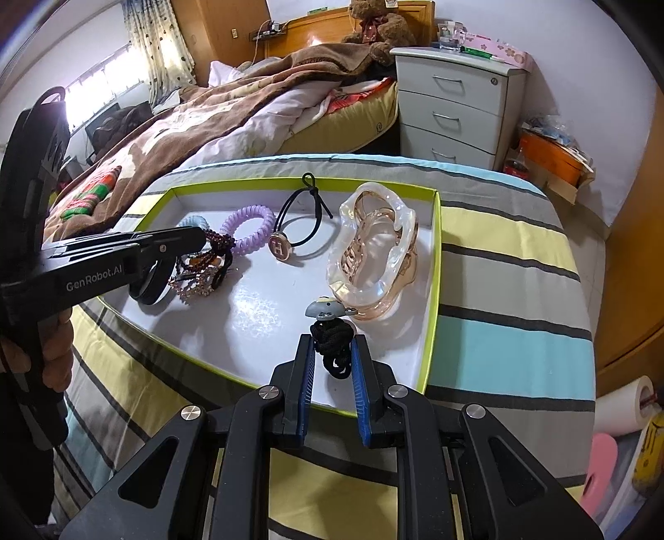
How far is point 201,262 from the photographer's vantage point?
17.9 cm

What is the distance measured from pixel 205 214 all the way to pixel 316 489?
25.7 cm

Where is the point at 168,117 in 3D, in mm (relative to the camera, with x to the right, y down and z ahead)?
(-1054, -1055, 1168)

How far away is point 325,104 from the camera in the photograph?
2.227 ft

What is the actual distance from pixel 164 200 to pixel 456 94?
32.36 inches

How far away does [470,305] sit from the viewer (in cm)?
14.4

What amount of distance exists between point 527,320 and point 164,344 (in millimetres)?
227

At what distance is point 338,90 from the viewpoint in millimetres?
706

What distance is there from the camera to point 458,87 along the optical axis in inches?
21.29

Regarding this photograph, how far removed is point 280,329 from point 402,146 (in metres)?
0.973

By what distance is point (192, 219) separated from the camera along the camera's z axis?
0.230 metres

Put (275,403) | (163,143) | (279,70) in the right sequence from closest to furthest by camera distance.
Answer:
(275,403) < (163,143) < (279,70)

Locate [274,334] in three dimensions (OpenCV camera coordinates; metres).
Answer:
(-0.034, 0.034, 0.154)

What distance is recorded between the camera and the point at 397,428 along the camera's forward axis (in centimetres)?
6.5

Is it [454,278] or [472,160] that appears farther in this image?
[472,160]

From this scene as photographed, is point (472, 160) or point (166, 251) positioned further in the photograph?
point (472, 160)

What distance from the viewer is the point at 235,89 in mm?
879

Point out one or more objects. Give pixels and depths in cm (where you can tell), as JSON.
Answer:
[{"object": "purple coil tie", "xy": [249, 233]}, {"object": "black band", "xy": [152, 287]}, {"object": "dark beaded bracelet", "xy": [220, 241]}, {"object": "grey charm", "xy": [325, 309], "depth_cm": 12.7}]
